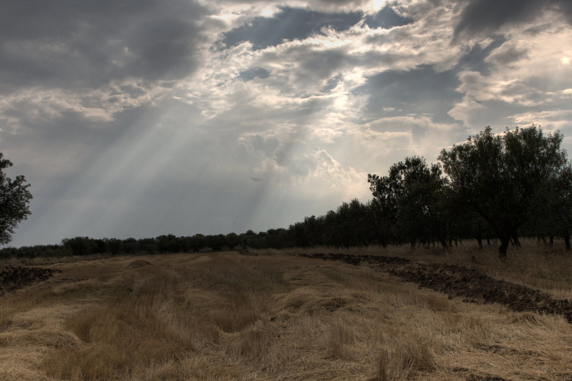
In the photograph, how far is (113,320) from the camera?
11942mm

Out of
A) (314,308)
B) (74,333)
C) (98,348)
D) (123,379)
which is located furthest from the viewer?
(314,308)

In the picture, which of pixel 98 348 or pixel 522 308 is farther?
pixel 522 308

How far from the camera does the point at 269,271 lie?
26.4 meters

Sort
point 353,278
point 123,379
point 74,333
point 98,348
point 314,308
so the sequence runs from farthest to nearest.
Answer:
point 353,278 > point 314,308 > point 74,333 > point 98,348 > point 123,379

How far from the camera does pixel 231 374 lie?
24.8 feet

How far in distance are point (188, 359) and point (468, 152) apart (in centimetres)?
2651

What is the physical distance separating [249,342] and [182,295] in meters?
9.17

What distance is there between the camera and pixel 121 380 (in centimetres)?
718

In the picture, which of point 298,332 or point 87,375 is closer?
point 87,375

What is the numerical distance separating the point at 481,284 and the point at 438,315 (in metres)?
7.06

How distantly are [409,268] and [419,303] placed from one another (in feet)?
47.7

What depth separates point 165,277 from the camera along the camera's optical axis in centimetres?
2606

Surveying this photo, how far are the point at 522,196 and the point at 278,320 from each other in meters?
22.5

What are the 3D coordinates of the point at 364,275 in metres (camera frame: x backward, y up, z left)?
(-23.99, -4.73, -4.24)

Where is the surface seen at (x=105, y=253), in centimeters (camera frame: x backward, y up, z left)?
(-7715, -1133, 3197)

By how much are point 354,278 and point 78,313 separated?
12.5 metres

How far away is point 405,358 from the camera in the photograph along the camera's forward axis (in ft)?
24.6

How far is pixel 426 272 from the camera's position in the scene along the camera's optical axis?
81.1 feet

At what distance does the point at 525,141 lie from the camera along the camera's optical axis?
100.0 feet

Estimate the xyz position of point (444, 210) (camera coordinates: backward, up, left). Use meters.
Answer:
(-31.78, -1.59, -11.23)

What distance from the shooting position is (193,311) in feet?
46.5

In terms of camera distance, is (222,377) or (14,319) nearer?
(222,377)
